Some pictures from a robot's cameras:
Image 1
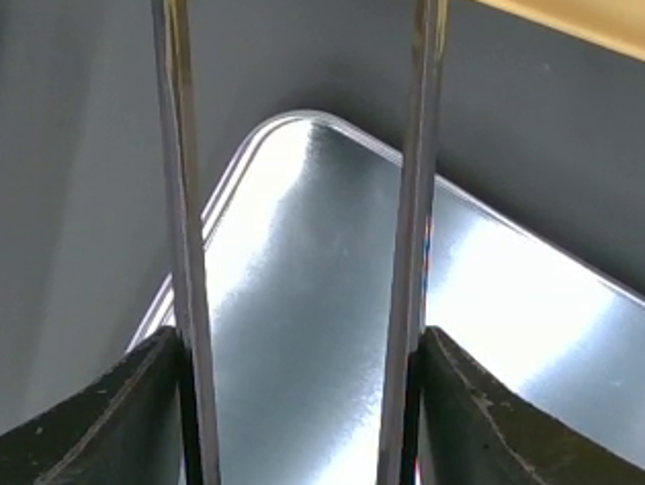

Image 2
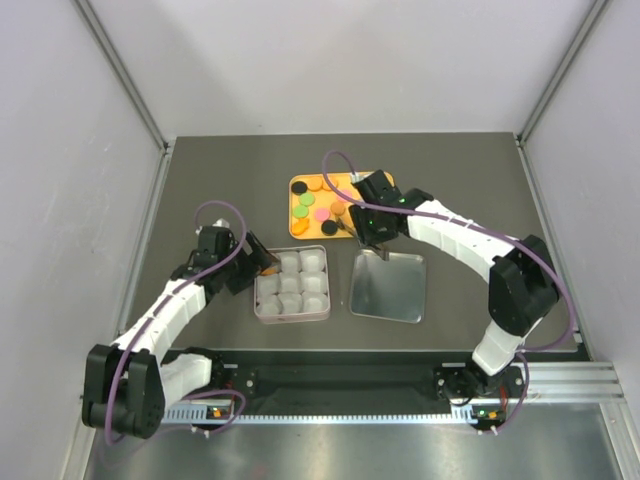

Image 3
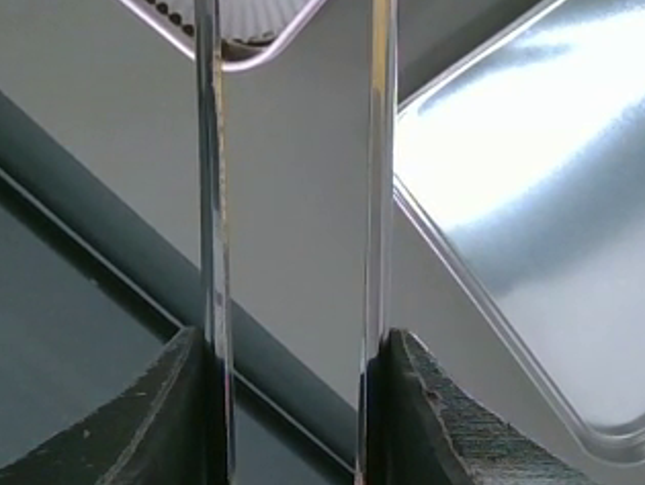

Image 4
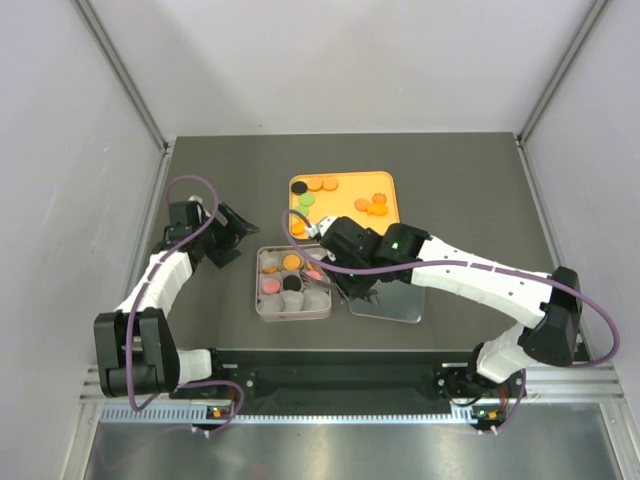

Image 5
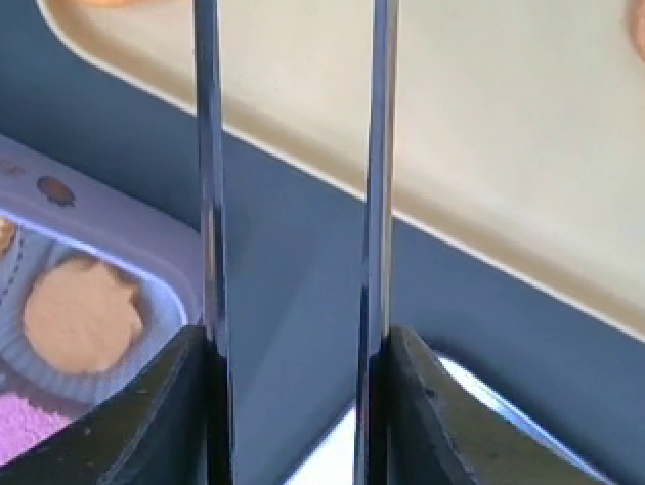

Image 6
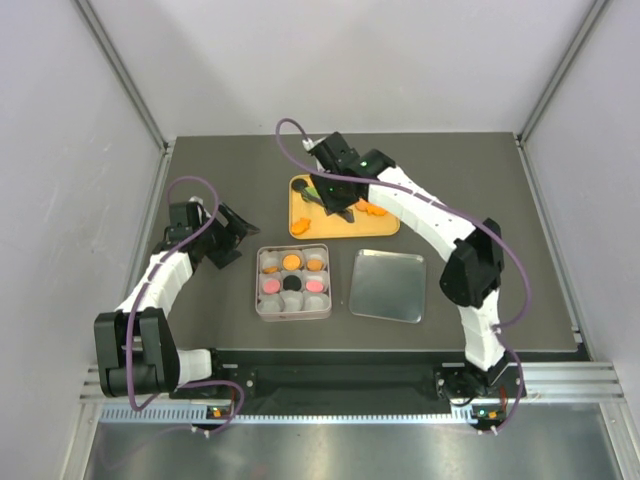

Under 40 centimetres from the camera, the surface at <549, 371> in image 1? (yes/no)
yes
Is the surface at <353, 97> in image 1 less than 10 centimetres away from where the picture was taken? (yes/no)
no
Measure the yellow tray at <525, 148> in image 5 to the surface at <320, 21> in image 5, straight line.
The distance is about 8.7 centimetres.
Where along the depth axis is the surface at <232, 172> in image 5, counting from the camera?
29.7 centimetres, roughly.
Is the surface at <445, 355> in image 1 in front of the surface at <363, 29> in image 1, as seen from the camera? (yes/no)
yes
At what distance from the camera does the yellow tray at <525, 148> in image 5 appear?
Close to 29.1 centimetres.
